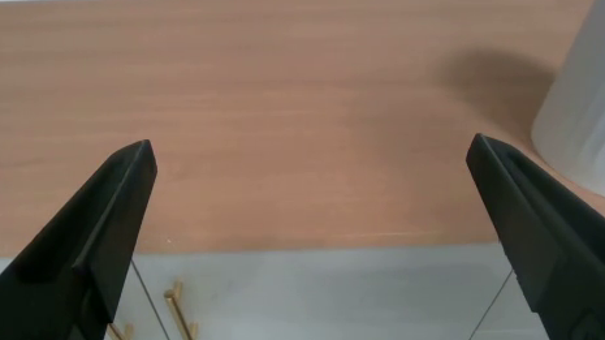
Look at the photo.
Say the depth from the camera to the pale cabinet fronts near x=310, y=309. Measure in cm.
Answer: 48
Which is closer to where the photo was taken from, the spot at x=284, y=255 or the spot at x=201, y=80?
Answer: spot at x=284, y=255
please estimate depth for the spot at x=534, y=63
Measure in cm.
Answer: 62
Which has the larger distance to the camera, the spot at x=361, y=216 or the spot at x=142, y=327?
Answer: spot at x=142, y=327
